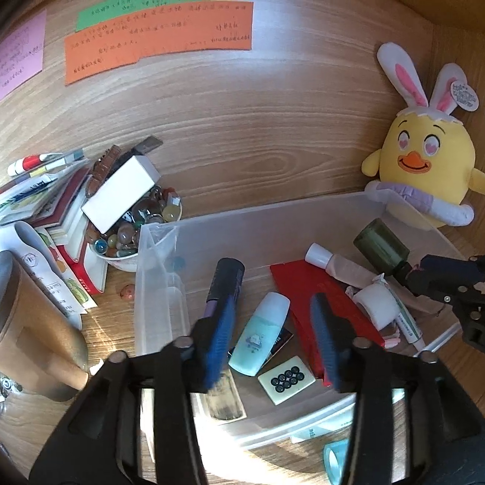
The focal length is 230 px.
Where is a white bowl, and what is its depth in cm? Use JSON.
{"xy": [119, 259], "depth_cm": 17.2}
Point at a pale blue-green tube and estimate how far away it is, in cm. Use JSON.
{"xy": [260, 334], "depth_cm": 16.0}
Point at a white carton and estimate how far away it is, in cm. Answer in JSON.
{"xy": [122, 192], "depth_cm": 16.8}
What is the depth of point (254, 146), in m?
0.27
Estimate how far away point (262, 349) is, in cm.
15.1
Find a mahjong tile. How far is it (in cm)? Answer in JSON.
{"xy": [287, 379], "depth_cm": 13.8}
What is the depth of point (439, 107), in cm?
22.2
